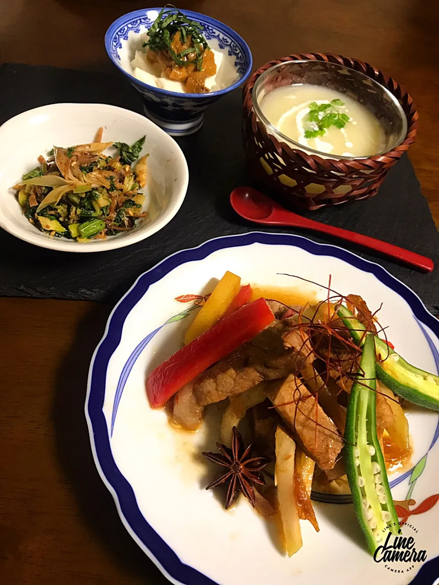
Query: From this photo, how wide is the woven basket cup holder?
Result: ~11.4 cm
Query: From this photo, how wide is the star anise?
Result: ~3.5 cm
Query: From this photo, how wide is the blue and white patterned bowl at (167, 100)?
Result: ~10.1 cm
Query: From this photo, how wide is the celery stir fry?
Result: ~8.2 cm
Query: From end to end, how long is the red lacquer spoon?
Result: ~14.7 cm
